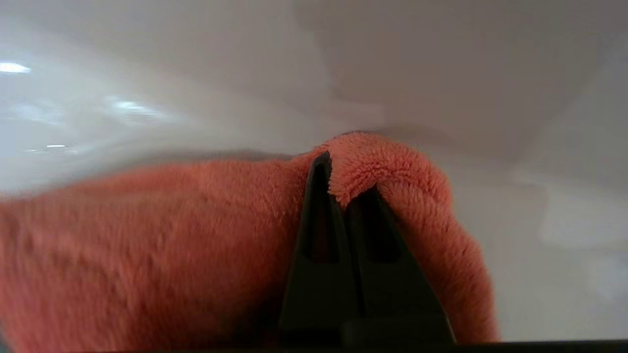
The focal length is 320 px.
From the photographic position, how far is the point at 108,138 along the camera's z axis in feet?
0.401

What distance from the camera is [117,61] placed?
0.379 feet

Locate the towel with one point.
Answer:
(146, 236)

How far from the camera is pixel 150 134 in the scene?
0.401ft

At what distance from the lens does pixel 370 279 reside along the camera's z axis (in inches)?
2.92
